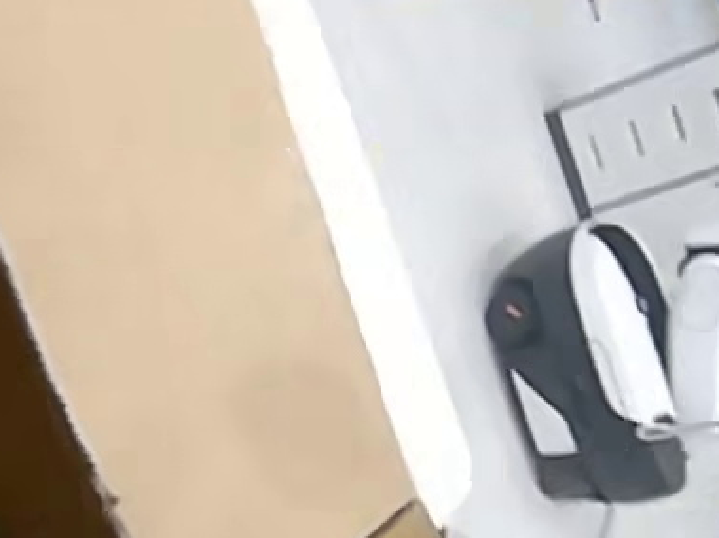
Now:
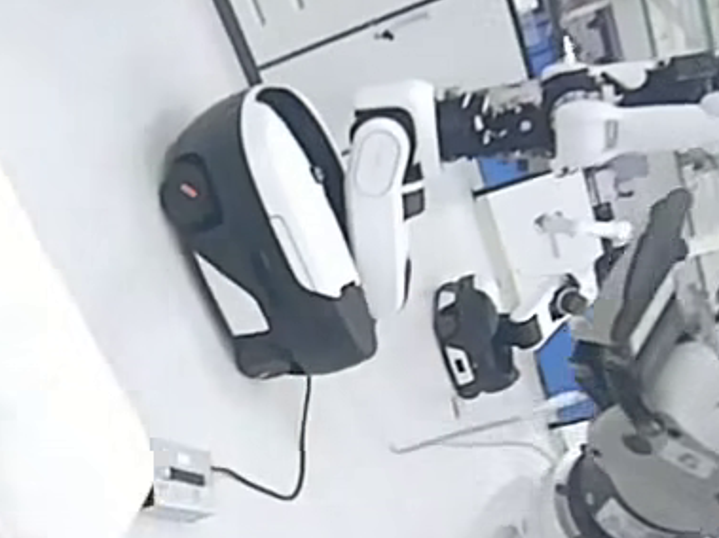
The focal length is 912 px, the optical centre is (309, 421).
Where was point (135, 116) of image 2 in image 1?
[469, 245]
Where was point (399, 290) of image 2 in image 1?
[716, 426]
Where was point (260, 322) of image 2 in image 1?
[568, 444]
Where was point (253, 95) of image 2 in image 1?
[584, 229]
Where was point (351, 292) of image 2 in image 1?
[665, 424]
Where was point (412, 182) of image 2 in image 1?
out of view
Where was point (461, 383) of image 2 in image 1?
out of view
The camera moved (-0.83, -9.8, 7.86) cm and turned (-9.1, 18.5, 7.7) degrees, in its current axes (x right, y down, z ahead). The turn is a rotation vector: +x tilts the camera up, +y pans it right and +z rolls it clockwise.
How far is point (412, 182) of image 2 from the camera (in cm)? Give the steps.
Match in image 1: out of view, so can't triangulate
Estimated depth ≈ 226.6 cm
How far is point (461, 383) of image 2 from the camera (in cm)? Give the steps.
Match in image 1: out of view, so can't triangulate
Estimated depth ≈ 445.0 cm
